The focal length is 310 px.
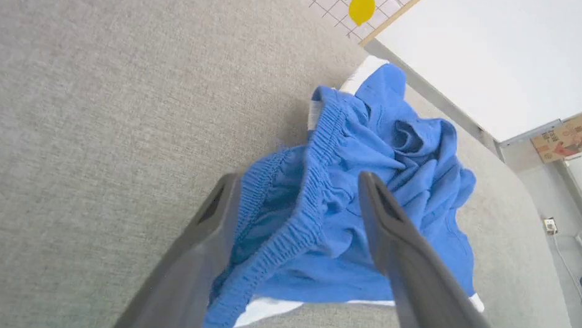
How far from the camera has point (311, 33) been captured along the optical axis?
330mm

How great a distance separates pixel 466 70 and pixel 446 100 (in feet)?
0.61

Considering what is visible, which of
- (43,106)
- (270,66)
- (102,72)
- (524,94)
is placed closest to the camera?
(43,106)

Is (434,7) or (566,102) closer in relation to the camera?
(434,7)

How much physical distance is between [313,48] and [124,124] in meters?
0.21

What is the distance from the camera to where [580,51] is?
111.9 centimetres

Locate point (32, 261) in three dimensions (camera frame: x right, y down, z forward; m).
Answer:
(-0.110, 0.042, 0.126)

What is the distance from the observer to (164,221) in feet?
0.54

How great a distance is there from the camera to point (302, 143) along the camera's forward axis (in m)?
0.25

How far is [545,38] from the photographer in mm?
1091

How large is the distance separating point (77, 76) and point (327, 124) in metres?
0.15

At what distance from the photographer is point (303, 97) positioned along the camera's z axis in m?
0.27

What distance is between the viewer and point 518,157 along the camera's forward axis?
6.544 feet

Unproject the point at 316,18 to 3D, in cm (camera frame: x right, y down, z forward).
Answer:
(3.0, -17.4, 36.4)

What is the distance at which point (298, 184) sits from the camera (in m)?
0.19

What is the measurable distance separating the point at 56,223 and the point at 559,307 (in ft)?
2.33

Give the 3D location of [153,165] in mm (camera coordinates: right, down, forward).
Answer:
(-76, 1, 170)

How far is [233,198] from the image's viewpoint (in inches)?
4.23

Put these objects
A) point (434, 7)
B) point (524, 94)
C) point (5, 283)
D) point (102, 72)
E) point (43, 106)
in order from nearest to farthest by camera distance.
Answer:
point (5, 283) → point (43, 106) → point (102, 72) → point (434, 7) → point (524, 94)

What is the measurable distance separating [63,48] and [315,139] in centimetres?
15.0

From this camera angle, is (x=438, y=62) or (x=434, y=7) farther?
(x=438, y=62)

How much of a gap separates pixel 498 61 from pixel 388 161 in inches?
50.22

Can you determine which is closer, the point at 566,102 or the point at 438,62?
the point at 438,62
